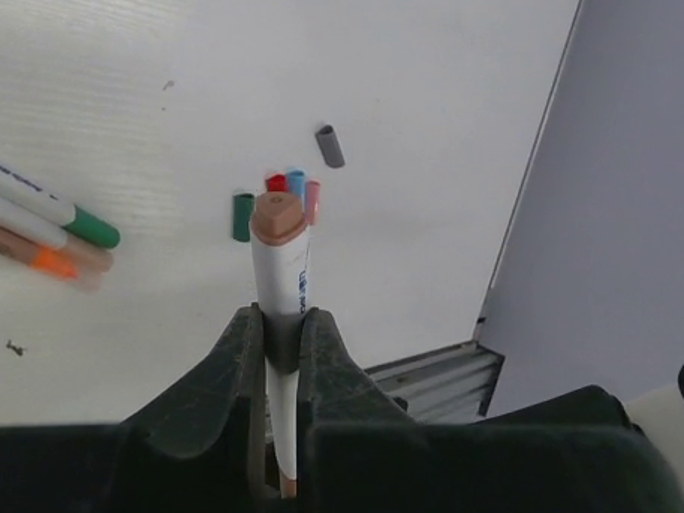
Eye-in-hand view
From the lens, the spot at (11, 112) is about 25.3 cm away.
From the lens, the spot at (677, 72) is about 62.1 cm away.
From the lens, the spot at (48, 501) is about 3.0 cm away.
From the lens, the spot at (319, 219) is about 43.2 cm away.
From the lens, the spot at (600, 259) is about 67.9 cm away.
